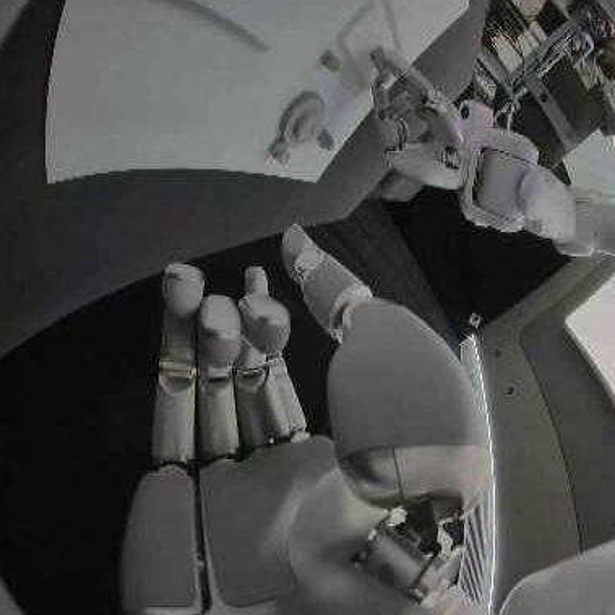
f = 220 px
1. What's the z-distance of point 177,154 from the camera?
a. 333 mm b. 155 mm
b
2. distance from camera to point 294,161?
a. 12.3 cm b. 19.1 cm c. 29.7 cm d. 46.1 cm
c
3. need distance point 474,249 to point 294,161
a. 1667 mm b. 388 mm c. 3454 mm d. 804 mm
c
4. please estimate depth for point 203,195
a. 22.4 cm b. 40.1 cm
a
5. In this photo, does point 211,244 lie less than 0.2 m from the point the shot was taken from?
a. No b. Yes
a
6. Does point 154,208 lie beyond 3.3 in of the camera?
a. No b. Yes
b
